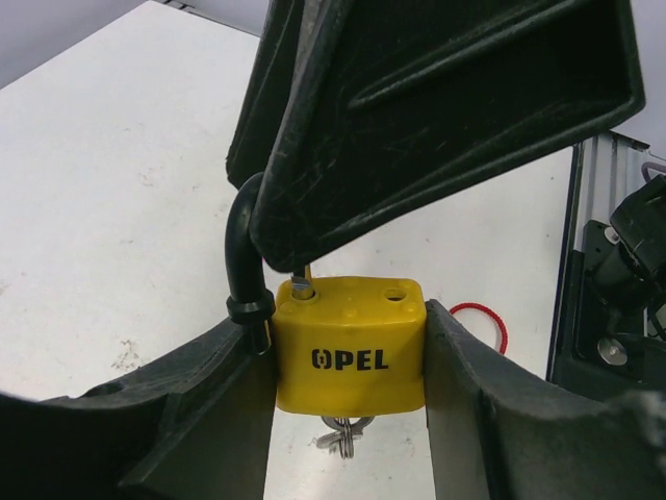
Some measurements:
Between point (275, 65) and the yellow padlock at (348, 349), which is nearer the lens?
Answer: The yellow padlock at (348, 349).
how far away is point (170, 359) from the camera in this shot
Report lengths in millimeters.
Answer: 94 mm.
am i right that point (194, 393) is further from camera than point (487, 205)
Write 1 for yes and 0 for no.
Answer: 0
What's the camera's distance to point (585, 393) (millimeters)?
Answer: 398 mm.
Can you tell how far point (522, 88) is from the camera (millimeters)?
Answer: 85 mm.
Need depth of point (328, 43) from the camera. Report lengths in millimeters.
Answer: 79 mm.
